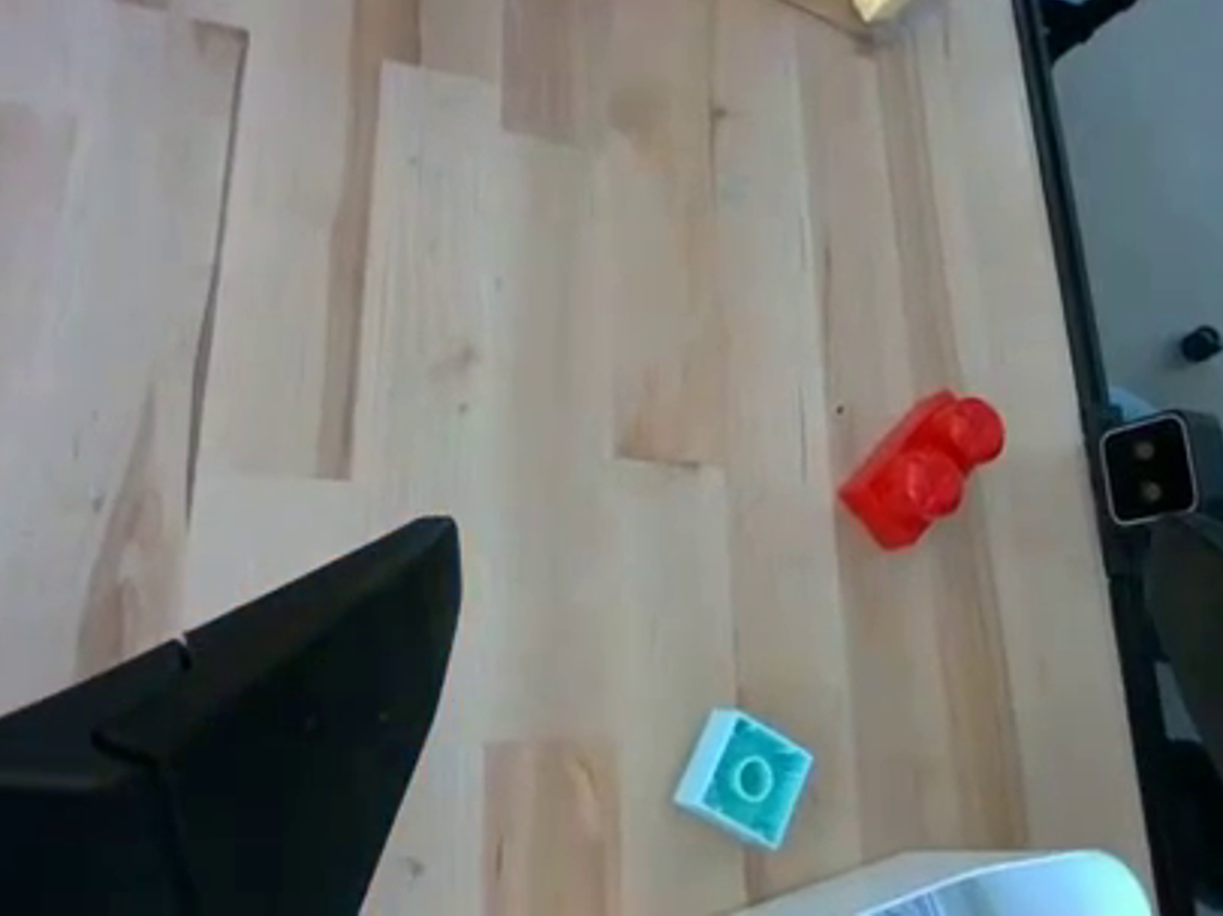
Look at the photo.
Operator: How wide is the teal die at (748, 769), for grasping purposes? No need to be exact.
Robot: The teal die at (748, 769): about 0.04 m.
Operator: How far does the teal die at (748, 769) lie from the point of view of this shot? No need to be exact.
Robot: It's roughly 0.32 m from the lens.
